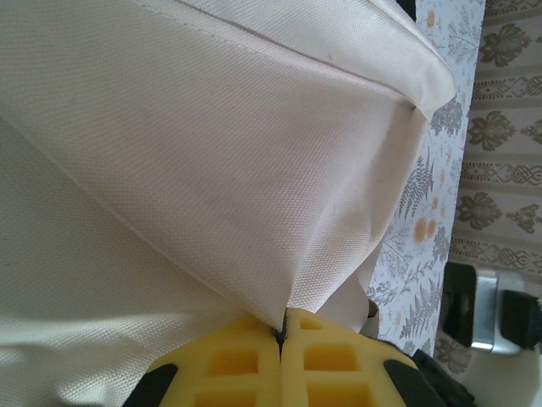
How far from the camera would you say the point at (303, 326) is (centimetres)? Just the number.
8.0
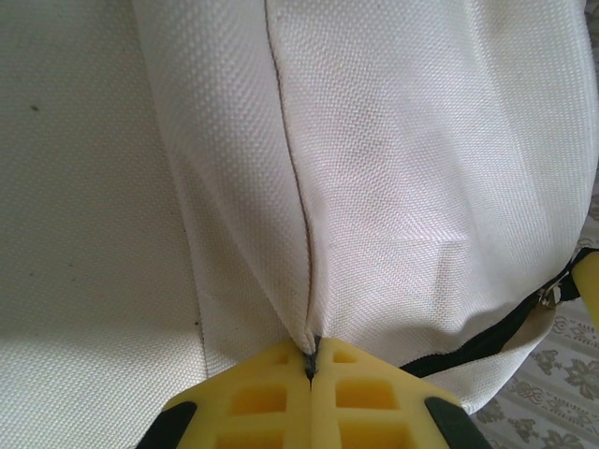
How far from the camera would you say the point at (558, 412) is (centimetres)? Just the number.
62.4
